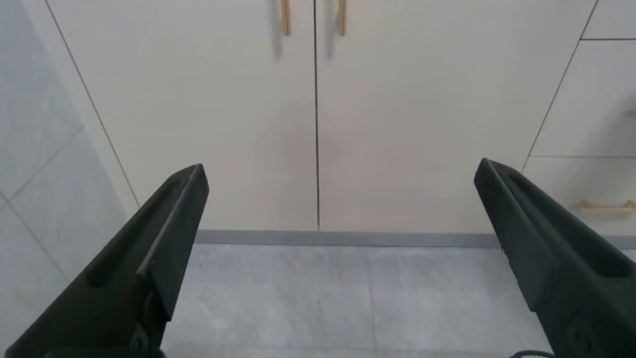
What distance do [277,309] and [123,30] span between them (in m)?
0.648

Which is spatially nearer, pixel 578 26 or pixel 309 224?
pixel 578 26

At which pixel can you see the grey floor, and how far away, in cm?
(329, 298), 87.8 cm

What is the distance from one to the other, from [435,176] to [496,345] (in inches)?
15.96

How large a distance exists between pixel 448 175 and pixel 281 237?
445 mm

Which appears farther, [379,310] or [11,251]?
[379,310]

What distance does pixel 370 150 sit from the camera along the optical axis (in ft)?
2.393

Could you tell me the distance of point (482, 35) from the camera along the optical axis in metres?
0.583

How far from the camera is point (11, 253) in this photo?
1.725ft

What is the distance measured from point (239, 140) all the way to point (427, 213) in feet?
1.492

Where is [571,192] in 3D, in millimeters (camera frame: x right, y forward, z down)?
(571, 809, 32)

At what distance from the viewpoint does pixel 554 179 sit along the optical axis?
30.83 inches

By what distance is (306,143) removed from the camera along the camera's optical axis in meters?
0.720

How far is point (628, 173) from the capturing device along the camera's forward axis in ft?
2.547

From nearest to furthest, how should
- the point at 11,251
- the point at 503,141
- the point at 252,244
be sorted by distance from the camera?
1. the point at 11,251
2. the point at 503,141
3. the point at 252,244

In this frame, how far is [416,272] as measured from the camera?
92.8cm

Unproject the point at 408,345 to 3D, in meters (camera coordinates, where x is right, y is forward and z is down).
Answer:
(0.202, 0.792, 0.369)

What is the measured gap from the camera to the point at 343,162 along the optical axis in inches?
29.56

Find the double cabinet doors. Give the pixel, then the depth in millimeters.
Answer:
(239, 96), 654 millimeters
